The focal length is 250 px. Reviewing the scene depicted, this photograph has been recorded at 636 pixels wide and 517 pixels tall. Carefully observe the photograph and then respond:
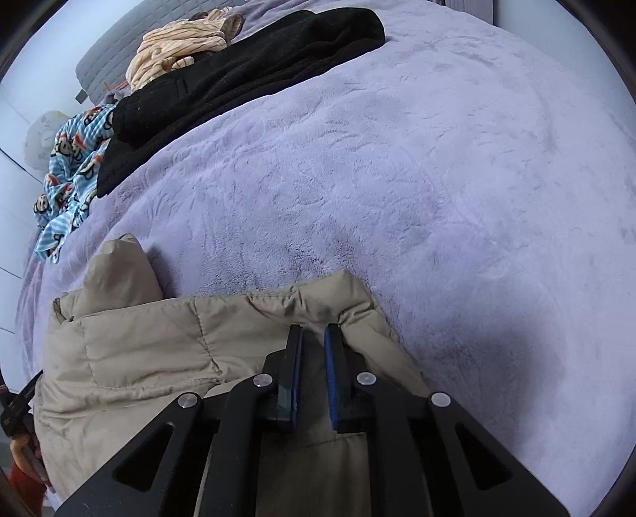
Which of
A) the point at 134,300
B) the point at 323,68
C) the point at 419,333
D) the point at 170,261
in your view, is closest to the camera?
the point at 419,333

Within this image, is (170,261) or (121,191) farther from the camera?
(121,191)

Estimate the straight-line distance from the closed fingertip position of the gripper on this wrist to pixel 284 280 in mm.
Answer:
36

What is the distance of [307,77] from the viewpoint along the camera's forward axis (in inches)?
8.62

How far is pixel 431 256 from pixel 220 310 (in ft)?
0.367

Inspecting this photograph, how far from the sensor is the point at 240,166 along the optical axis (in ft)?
0.582

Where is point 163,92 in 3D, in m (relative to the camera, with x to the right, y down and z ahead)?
(-0.224, -0.270, 0.241)

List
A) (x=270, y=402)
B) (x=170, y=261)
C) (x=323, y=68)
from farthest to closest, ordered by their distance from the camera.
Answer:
(x=323, y=68)
(x=170, y=261)
(x=270, y=402)

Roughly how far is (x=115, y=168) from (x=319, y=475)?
428 millimetres

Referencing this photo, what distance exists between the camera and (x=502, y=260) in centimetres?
9.7

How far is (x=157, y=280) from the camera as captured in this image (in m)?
0.159

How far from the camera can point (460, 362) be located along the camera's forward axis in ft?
0.294

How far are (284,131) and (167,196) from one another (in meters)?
0.126

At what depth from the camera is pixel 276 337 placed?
11.9cm

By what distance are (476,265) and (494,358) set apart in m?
0.046

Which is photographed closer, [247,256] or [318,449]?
[318,449]

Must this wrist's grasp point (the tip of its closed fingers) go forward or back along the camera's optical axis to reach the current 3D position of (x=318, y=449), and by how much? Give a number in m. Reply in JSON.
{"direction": "back", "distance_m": 0.049}

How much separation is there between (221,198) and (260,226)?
0.159 feet

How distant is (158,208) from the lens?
7.83 inches

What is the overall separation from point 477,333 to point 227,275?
5.62 inches

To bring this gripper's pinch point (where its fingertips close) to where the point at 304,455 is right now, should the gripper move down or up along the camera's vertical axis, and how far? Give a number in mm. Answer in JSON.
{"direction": "down", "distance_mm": 38}

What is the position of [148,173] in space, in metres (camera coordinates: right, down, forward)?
(-0.199, -0.119, 0.230)

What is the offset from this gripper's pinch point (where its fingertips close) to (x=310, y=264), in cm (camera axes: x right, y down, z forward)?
(-0.2, -4.0, 0.4)

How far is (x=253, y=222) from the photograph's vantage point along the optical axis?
0.154 meters

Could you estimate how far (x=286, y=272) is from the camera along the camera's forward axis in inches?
5.36

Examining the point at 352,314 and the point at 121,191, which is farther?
the point at 121,191

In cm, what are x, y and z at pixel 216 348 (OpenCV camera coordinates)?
(-5.1, 4.1, 11.9)
